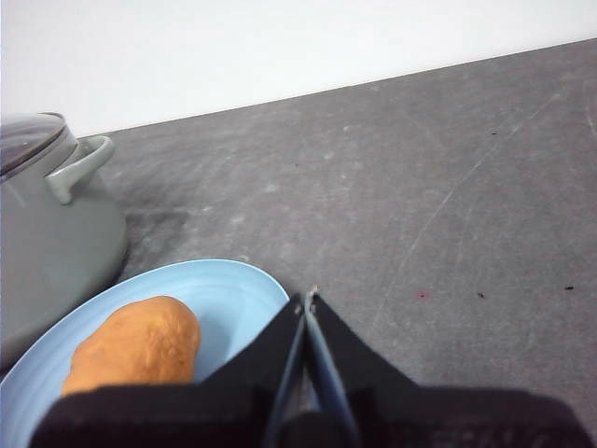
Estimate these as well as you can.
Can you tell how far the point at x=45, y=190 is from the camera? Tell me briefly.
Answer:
The camera is separated from the point at x=45, y=190 by 30.7 centimeters.
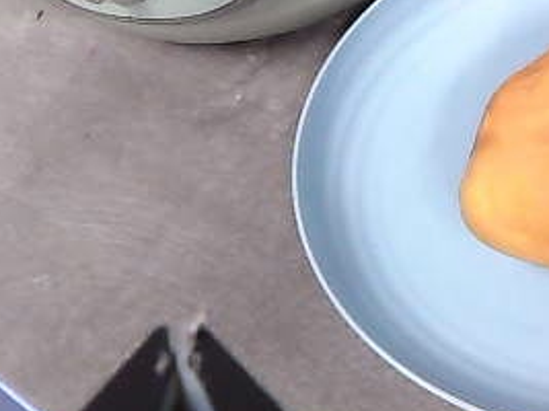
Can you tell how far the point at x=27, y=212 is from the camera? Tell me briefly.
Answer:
The camera is separated from the point at x=27, y=212 by 40.5 centimeters.
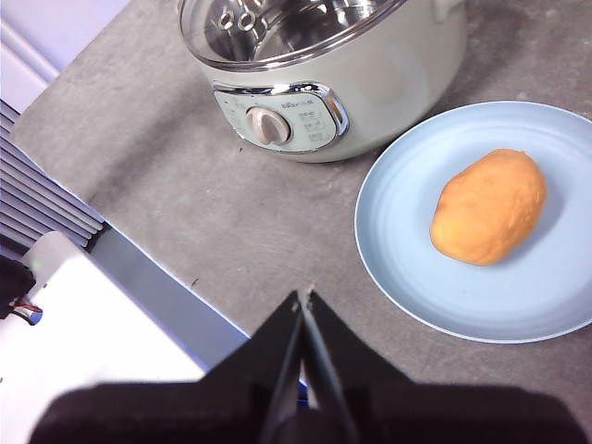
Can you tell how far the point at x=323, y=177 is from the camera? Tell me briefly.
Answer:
The camera is separated from the point at x=323, y=177 by 41.1 centimeters.
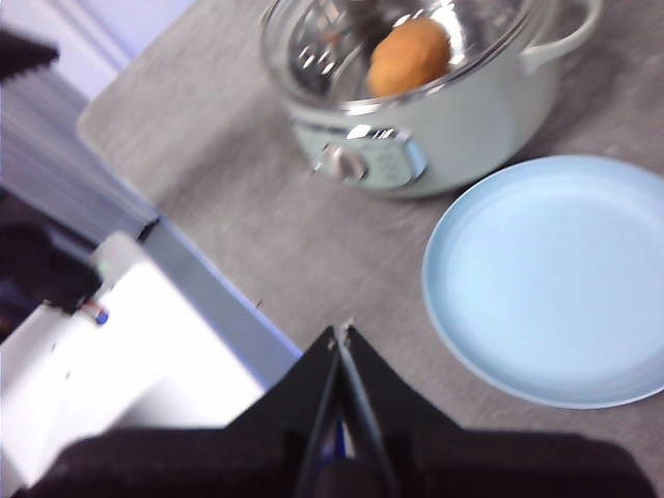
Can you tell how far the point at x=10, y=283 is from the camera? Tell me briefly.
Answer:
The camera is separated from the point at x=10, y=283 by 45.9 centimeters.
